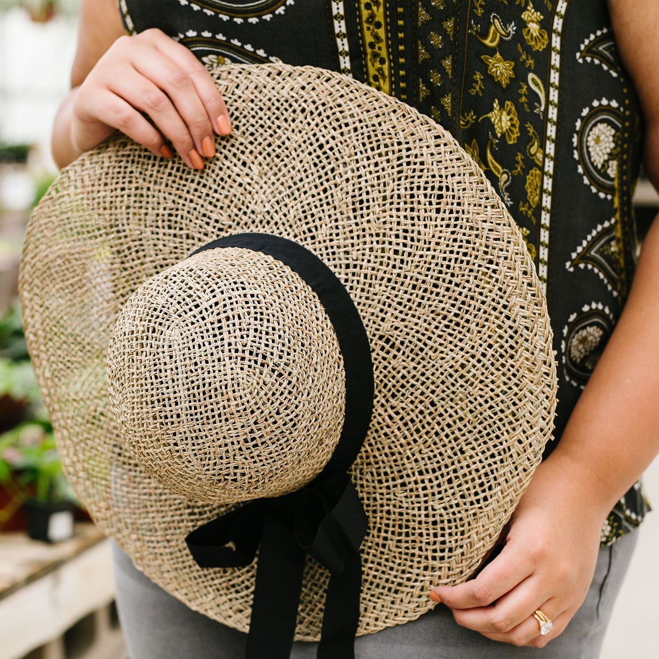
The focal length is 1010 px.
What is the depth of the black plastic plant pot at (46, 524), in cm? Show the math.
Edge pixels: (26, 521), (74, 521)
Physical span ≈ 8.5 cm
Span in the image = 74 − 26 = 48 px
Depth = focal length × physical span ÷ span in the image = 1010 × 8.5 ÷ 48 = 178.9 cm
